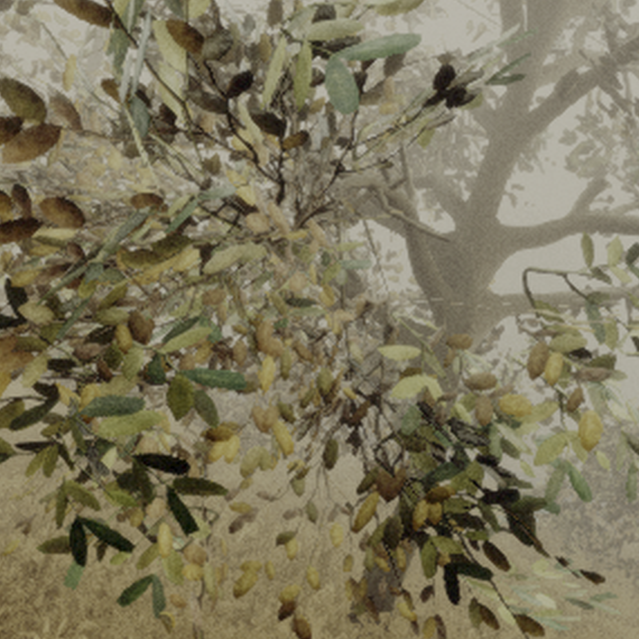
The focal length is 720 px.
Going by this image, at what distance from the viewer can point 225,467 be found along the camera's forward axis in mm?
11767

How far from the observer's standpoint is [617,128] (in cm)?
979

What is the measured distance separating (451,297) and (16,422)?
15.3ft

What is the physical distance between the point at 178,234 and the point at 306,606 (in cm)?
454

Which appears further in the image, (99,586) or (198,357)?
(99,586)

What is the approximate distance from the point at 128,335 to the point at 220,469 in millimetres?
9320

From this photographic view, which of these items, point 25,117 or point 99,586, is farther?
point 99,586

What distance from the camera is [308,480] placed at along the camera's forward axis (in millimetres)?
13109

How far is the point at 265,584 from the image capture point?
737 cm

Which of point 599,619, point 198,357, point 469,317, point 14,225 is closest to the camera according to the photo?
point 14,225

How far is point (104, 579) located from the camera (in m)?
5.32

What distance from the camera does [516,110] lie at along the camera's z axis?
7395mm

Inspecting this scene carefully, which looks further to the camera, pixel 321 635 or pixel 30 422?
pixel 321 635

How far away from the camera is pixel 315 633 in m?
5.80

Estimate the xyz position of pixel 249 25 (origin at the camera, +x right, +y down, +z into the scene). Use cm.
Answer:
(-29, -139, 354)

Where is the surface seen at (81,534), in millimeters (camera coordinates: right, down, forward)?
(-701, 666, 2377)

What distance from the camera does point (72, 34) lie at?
7.95m

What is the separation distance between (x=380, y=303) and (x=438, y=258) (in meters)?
4.19

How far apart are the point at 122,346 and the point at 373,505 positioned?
1.01 metres

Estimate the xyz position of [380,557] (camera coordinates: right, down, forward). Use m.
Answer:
(0.30, 1.09, 3.29)

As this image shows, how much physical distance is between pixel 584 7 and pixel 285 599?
23.1ft

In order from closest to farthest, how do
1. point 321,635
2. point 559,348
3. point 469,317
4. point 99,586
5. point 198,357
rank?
1. point 559,348
2. point 198,357
3. point 99,586
4. point 321,635
5. point 469,317

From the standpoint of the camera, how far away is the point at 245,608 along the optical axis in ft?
21.9
